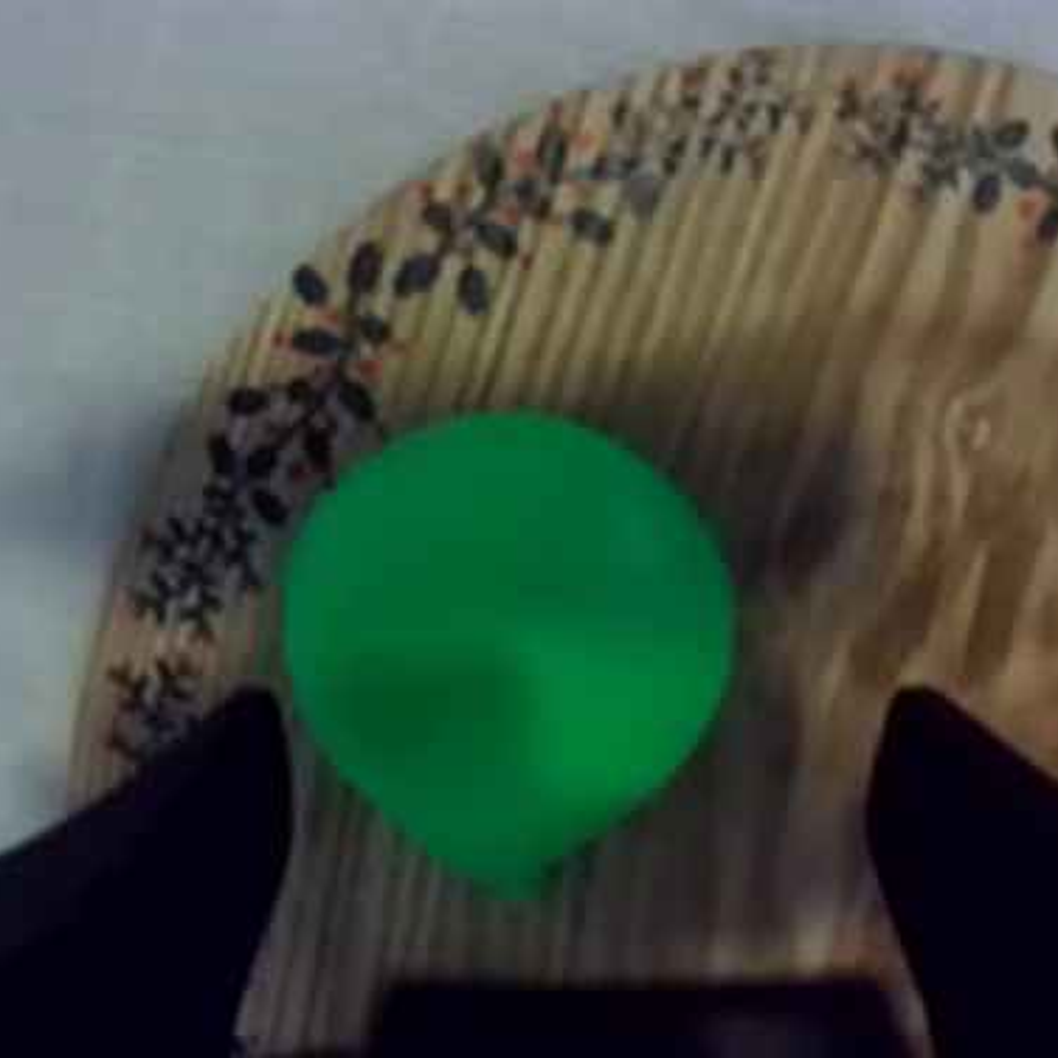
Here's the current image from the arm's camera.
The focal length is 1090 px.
Do you think the pear is too wide for the gripper fingers if they open to 3.2 cm?
(1) Yes (2) No
1

Which way, left or right, should the wooden board @ (972,367) be dragged across the image to reach the pear?
(1) right (2) left
2

In this photo, which way must the pear travel vertically to reach the wooden board @ (972,367): up or down?
(1) down (2) up
2

